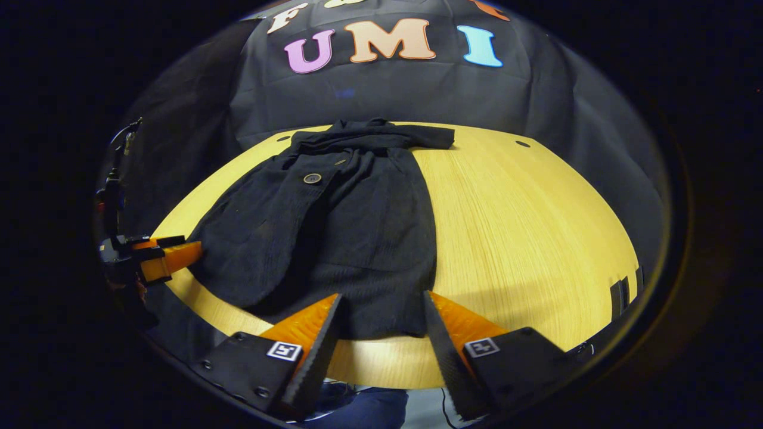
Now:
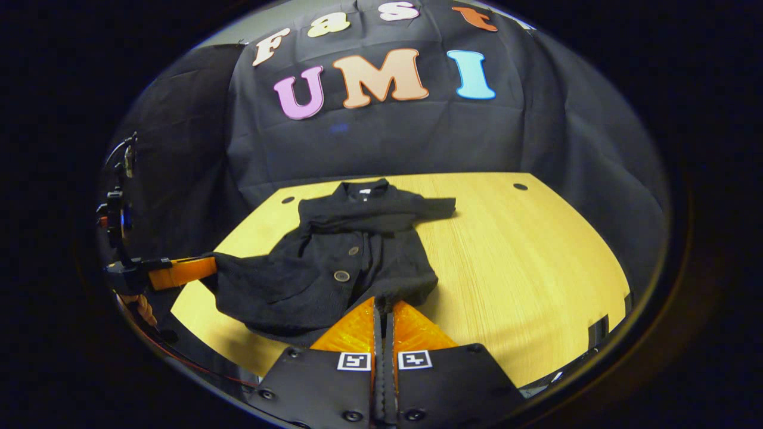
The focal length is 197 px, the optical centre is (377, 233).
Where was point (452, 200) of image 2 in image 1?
[450, 131]
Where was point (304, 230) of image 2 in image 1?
[293, 151]
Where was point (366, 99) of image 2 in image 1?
[373, 55]
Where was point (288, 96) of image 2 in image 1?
[297, 55]
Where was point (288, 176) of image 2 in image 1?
[286, 125]
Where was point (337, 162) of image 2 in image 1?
[338, 110]
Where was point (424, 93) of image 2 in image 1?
[431, 54]
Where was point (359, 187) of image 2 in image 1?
[357, 123]
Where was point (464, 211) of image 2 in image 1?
[463, 146]
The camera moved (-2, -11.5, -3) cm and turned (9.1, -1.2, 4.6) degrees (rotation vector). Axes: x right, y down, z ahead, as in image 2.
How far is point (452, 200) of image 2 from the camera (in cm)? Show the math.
Match in image 1: (450, 131)
Lens distortion: too large to triangulate
Estimated depth ≈ 40.4 cm
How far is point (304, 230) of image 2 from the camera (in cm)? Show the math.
Match in image 1: (293, 151)
Lens distortion: too large to triangulate
Estimated depth ≈ 41.0 cm
